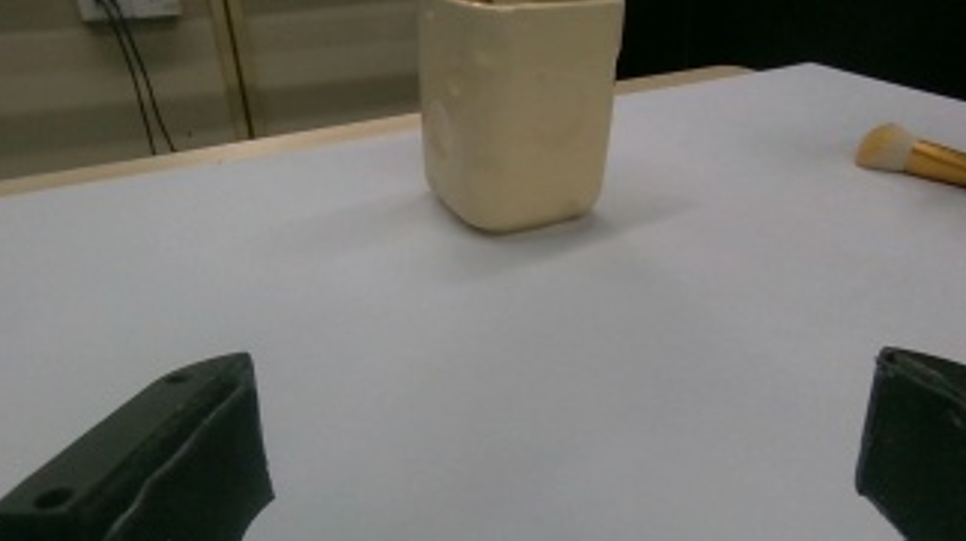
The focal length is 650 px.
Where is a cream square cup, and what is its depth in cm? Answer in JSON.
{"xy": [515, 55], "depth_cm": 28.0}
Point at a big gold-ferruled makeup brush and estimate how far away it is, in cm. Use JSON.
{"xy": [895, 150], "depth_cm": 41.8}
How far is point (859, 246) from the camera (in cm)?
33.8
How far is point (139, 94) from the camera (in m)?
1.28
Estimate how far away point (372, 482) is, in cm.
20.0
